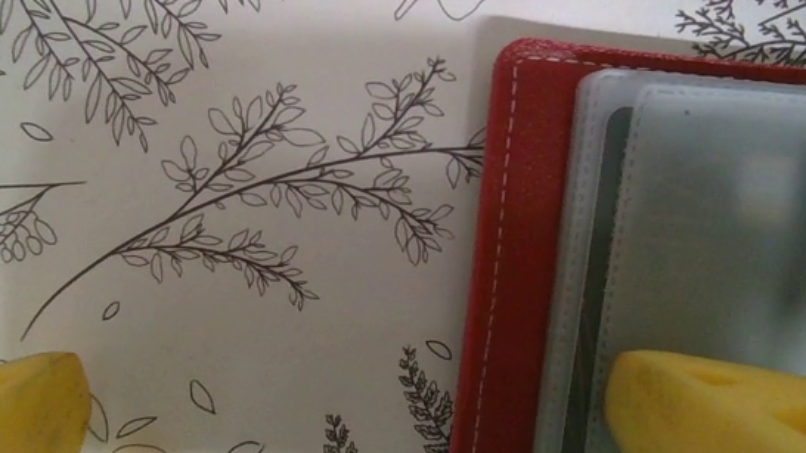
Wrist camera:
distance, fingertips to the red leather at pixel (538, 74) = 56 mm
